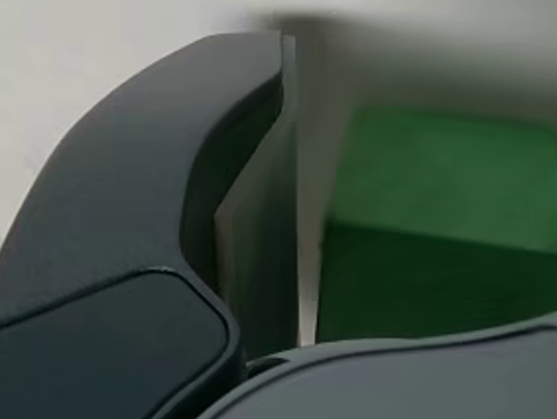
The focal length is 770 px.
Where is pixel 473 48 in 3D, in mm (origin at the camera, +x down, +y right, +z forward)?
(-30, 36, 138)

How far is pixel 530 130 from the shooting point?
13.8 centimetres

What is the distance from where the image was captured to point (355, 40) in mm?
142

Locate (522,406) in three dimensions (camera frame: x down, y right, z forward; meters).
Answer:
(0.015, 0.019, 0.061)

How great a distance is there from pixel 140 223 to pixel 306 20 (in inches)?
2.88

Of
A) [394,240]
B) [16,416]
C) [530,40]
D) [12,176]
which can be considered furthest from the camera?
[12,176]

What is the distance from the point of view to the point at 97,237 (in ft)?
0.266

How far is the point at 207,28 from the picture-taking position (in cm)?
14.7

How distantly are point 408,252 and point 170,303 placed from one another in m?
0.048

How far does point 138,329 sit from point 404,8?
88 millimetres

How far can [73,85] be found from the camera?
163 mm

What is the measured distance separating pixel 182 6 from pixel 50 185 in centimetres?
6.9

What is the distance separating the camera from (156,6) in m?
0.147

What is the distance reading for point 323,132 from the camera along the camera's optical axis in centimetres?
15.4

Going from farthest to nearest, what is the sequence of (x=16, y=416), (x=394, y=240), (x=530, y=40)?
(x=530, y=40) → (x=394, y=240) → (x=16, y=416)

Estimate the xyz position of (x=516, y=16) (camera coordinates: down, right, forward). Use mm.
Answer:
(-34, 42, 133)

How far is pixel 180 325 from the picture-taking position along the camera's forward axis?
72 millimetres

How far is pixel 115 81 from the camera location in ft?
0.524

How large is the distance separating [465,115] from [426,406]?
3.71 inches

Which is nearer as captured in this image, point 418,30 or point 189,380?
point 189,380

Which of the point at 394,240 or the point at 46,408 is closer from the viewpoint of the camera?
the point at 46,408

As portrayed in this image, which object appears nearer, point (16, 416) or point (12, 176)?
point (16, 416)

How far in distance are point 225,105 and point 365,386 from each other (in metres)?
0.046
